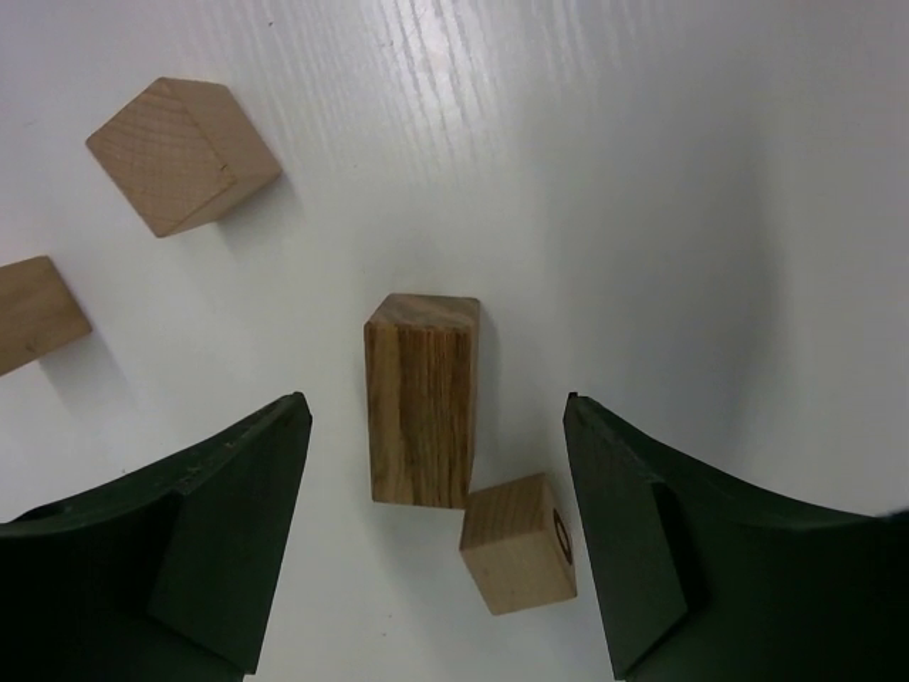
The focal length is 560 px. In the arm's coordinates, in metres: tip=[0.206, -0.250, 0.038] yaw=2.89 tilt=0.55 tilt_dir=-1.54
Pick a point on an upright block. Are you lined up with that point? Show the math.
Upright block: at (422, 398)
Going straight down, the gripper lands at: (439, 400)
Gap right in the picture ≈ -0.005 m
Gap up in the picture ≈ 0.001 m
Picture right, in the arm's axes = (cos(yaw), sin(yaw)) = (cos(2.89), sin(2.89)) = (-0.969, 0.249)
Picture up, in the arm's axes = (-sin(yaw), cos(yaw)) = (-0.249, -0.969)
Move = gap right × picture right + gap up × picture up = -0.005 × (-0.969, 0.249) + 0.001 × (-0.249, -0.969) = (0.005, -0.002) m
Goal = tip + move = (0.206, -0.250) + (0.005, -0.002) = (0.211, -0.252) m
Length of the move = √(0.005² + (-0.002)²) = 0.005 m
Lined up (within 0.02 m)? 0.005 < 0.02, so yes
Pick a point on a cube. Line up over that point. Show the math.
Cube: at (519, 543)
Going straight down, the gripper lands at: (439, 400)
Gap right in the picture ≈ 0.023 m
Gap up in the picture ≈ -0.048 m
Picture right, in the arm's axes = (cos(yaw), sin(yaw)) = (cos(2.89), sin(2.89)) = (-0.969, 0.249)
Picture up, in the arm's axes = (-sin(yaw), cos(yaw)) = (-0.249, -0.969)
Move = gap right × picture right + gap up × picture up = 0.023 × (-0.969, 0.249) + (-0.048) × (-0.249, -0.969) = (-0.010, 0.052) m
Goal = tip + move = (0.206, -0.250) + (-0.010, 0.052) = (0.196, -0.198) m
Length of the move = √((-0.010)² + 0.052²) = 0.053 m
Lined up before moving (within 0.02 m)? 0.053 ≥ 0.02, so no
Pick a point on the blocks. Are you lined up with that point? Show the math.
Blocks: at (182, 154)
Going straight down, the gripper lands at: (439, 400)
Gap right in the picture ≈ -0.064 m
Gap up in the picture ≈ 0.066 m
Picture right, in the arm's axes = (cos(yaw), sin(yaw)) = (cos(2.89), sin(2.89)) = (-0.969, 0.249)
Picture up, in the arm's axes = (-sin(yaw), cos(yaw)) = (-0.249, -0.969)
Move = gap right × picture right + gap up × picture up = -0.064 × (-0.969, 0.249) + 0.066 × (-0.249, -0.969) = (0.046, -0.080) m
Goal = tip + move = (0.206, -0.250) + (0.046, -0.080) = (0.252, -0.330) m
Length of the move = √(0.046² + (-0.080)²) = 0.092 m
Lined up (within 0.02 m)? 0.092 ≥ 0.02, so no
